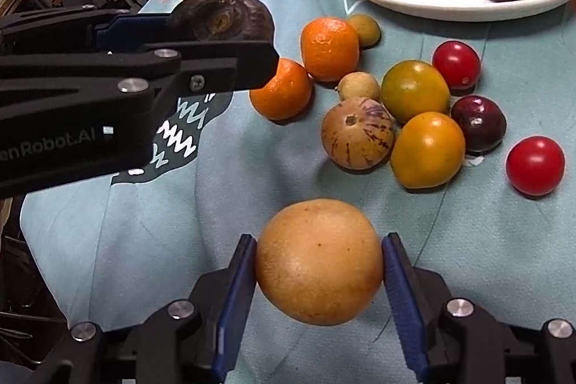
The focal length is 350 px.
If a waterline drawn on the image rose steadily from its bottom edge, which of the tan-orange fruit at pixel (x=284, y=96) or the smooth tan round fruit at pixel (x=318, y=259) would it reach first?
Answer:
The smooth tan round fruit
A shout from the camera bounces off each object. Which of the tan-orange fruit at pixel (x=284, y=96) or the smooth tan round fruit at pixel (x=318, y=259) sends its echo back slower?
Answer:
The tan-orange fruit
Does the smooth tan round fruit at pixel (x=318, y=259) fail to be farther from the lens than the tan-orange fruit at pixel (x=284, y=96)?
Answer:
Yes
